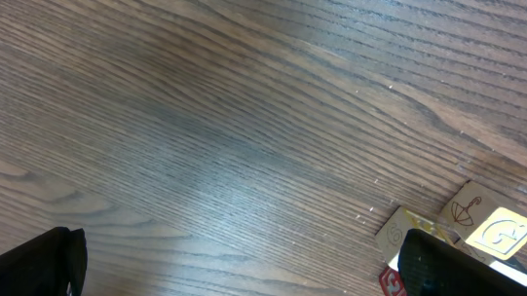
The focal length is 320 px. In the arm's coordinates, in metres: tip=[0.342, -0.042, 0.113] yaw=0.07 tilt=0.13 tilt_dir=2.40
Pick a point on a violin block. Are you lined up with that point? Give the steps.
Violin block: at (485, 217)
Going straight down, the gripper lands at: (246, 121)
Offset right in the image ≈ 0.143 m
Offset up in the image ≈ -0.044 m
Image right, in the arm's axes = (cos(yaw), sin(yaw)) = (cos(0.07), sin(0.07)) = (0.998, 0.070)
Image up, in the arm's axes = (-sin(yaw), cos(yaw)) = (-0.070, 0.998)
Move = offset right · image right + offset up · image up = 0.143 · (0.998, 0.070) + (-0.044) · (-0.070, 0.998) = (0.146, -0.034) m
Goal = tip + move = (0.342, -0.042) + (0.146, -0.034) = (0.488, -0.076) m
Length of the move = √(0.146² + (-0.034)²) = 0.150 m
Lined up (within 0.02 m)? 0.150 ≥ 0.02, so no
